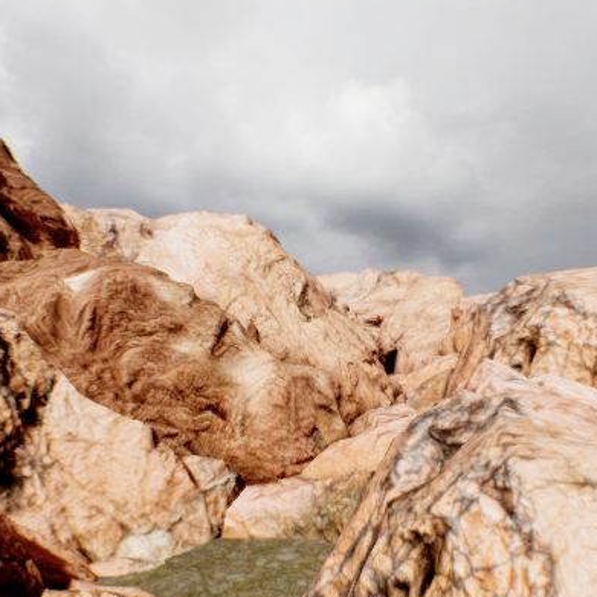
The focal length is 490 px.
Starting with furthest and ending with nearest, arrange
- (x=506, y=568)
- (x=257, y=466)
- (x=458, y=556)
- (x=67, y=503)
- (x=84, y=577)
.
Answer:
(x=257, y=466) → (x=67, y=503) → (x=84, y=577) → (x=458, y=556) → (x=506, y=568)

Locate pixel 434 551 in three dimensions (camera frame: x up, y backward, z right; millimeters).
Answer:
(-6150, -10967, 3292)

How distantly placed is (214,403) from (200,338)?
3785mm

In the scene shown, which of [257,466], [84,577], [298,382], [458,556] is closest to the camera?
[458,556]

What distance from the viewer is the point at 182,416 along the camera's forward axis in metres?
26.0

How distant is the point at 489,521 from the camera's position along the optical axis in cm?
1020

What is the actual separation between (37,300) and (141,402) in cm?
757

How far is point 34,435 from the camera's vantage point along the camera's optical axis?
23158mm

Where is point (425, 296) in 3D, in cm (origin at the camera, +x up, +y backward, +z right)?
(-17, -7794, 2067)

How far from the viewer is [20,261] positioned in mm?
35855

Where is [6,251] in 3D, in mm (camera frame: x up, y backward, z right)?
(3157, -38541, -21388)

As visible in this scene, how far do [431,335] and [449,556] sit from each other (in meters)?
57.7

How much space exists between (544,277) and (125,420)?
143ft

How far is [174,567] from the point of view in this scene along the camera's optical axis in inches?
757

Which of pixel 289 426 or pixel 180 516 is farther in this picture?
pixel 289 426

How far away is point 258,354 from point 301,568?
42.0 ft

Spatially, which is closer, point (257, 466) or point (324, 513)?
point (324, 513)

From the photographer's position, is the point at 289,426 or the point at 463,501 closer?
the point at 463,501

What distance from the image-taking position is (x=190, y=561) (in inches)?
784

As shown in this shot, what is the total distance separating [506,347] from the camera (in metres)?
34.8

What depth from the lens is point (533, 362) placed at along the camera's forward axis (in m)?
32.4

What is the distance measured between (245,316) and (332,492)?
1640 centimetres

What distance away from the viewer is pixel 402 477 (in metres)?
14.5
